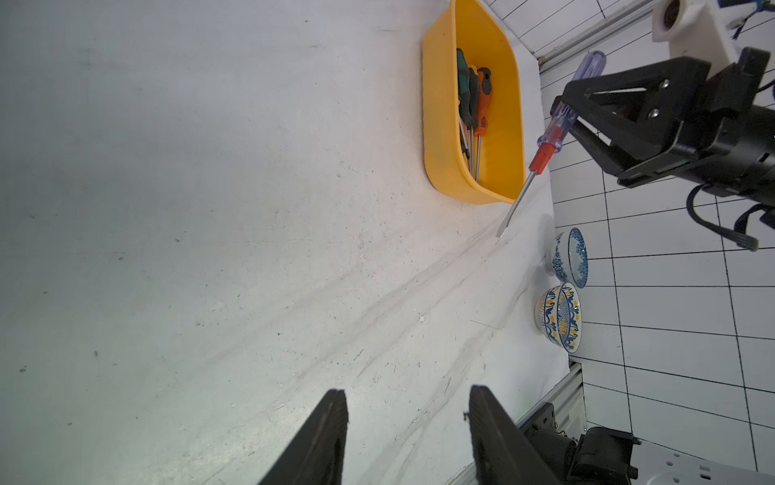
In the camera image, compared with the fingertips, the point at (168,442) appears lower.
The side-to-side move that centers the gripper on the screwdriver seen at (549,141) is 12 centimeters right.
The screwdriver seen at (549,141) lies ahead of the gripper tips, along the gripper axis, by 16 centimeters.
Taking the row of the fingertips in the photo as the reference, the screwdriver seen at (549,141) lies above it.
